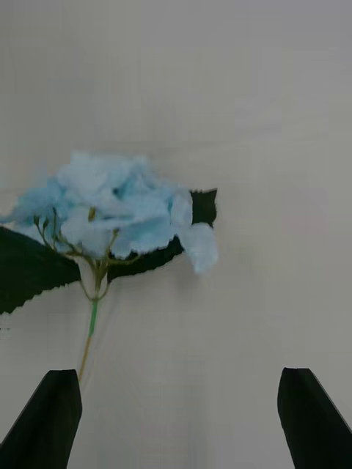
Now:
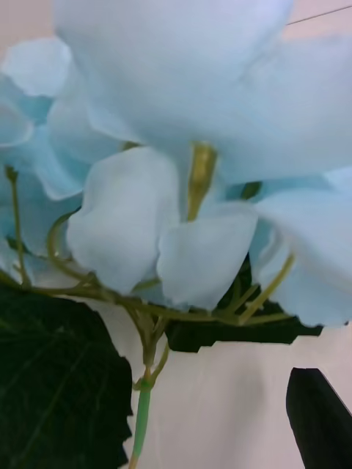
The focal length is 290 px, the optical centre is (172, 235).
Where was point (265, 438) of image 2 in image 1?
[157, 346]
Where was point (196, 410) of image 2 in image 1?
[125, 326]
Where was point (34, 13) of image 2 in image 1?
[78, 141]
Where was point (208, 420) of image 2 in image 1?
[130, 332]
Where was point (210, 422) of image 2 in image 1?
[131, 333]
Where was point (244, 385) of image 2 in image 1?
[149, 317]
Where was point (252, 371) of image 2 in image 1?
[153, 309]
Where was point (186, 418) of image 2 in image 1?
[120, 329]
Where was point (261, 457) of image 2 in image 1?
[154, 356]
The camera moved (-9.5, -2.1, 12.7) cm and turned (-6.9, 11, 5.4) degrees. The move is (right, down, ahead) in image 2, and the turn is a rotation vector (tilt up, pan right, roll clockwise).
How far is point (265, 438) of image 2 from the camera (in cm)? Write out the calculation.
In image 1: (157, 346)
Lens distortion: too large to triangulate
Estimated depth ≈ 12.6 cm
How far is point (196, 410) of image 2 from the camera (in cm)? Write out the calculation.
In image 1: (125, 326)
Lens distortion: small
Corrected for the turn = (125, 326) rotated by (6.9, -11, -5.4) degrees = (75, 299)
Parallax in x = 75 - 196 = -121 px
Pixels from centre = 75 - 172 = -97 px
Depth = (focal length · move right - pixels from centre · move ahead) / parallax = (290 · (-9.5) - (-97) · 12.7) / (-121) = (-2755 - (-1231.9)) / (-121) = -1523.1 / (-121) = 12.6 cm
